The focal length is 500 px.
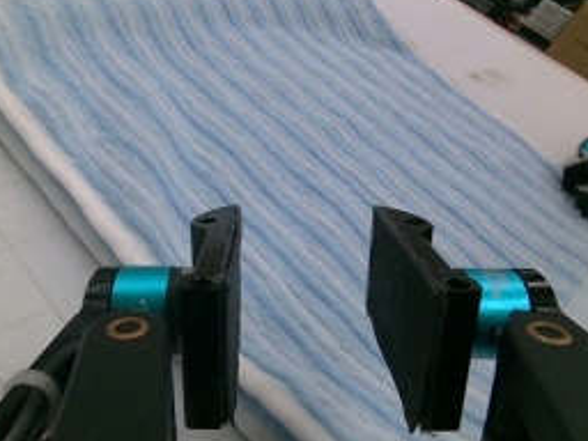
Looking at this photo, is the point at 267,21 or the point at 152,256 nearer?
the point at 152,256

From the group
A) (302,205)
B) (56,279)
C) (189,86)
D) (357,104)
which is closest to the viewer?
(56,279)

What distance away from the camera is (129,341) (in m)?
0.06

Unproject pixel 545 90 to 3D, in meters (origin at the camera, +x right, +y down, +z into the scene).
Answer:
(0.206, -0.107, 0.426)

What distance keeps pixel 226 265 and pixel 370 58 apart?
0.28 meters

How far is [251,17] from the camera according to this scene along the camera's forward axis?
287 mm

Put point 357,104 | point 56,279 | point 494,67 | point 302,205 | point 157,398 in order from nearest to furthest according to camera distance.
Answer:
point 157,398
point 56,279
point 302,205
point 357,104
point 494,67

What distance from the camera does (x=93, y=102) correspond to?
195mm

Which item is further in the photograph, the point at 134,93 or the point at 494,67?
the point at 494,67

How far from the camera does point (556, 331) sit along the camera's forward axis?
0.07 m

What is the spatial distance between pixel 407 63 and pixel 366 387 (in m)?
0.25

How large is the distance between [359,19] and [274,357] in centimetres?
26.1

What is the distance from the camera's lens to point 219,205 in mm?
181

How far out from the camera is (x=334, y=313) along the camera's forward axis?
164 millimetres

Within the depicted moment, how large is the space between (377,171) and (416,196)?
2.1cm

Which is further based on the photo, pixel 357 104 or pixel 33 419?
pixel 357 104

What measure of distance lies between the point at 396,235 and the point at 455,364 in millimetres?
26

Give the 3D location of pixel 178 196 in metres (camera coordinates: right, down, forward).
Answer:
(-0.042, -0.009, 0.175)

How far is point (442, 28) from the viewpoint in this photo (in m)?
0.44

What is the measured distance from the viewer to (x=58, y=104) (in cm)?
18.6

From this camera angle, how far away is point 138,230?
0.16 meters

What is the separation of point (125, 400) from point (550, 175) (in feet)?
0.98

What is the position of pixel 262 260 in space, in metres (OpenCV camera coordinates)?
(-0.011, 0.014, 0.169)
